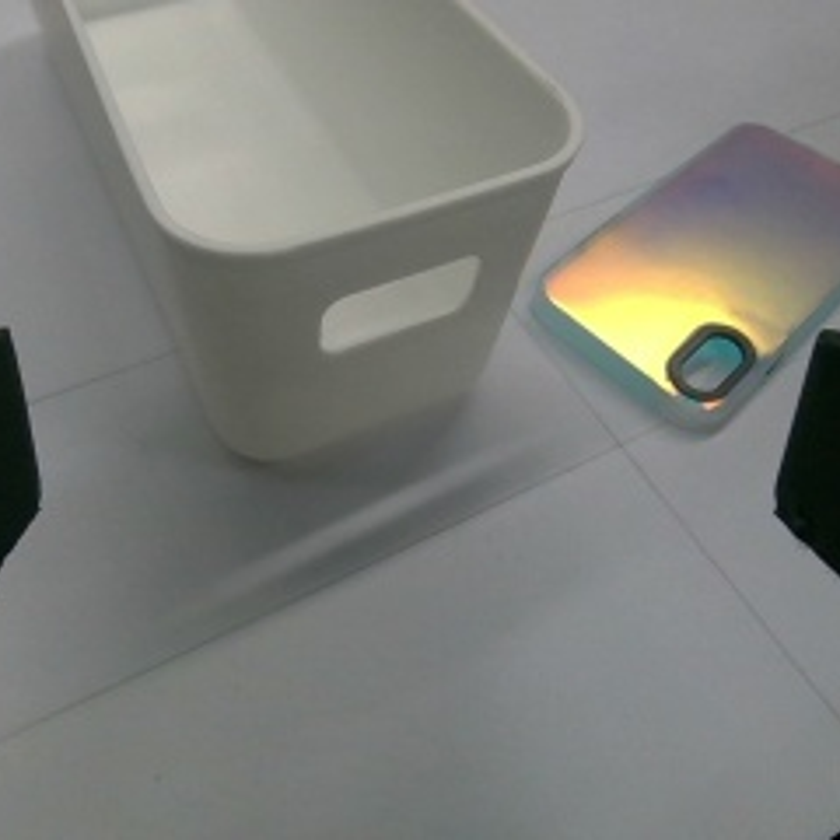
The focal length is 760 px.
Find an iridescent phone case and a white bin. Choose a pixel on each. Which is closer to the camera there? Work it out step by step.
Iridescent phone case: at (687, 292), depth ≈ 25.6 cm
White bin: at (334, 138), depth ≈ 29.7 cm
Depths: 25.6 < 29.7
Answer: iridescent phone case
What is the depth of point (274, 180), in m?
0.290
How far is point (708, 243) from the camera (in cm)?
27.0
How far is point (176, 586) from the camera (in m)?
0.204
